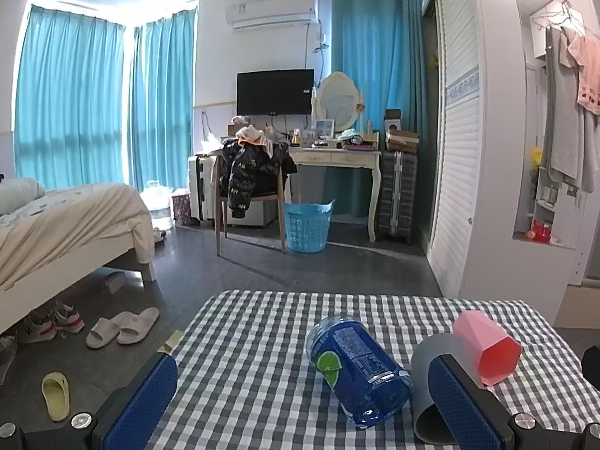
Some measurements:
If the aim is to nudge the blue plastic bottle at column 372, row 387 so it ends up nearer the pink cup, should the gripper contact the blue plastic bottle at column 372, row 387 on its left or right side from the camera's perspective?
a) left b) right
a) left
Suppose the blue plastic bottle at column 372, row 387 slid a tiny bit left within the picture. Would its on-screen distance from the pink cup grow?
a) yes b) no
a) yes
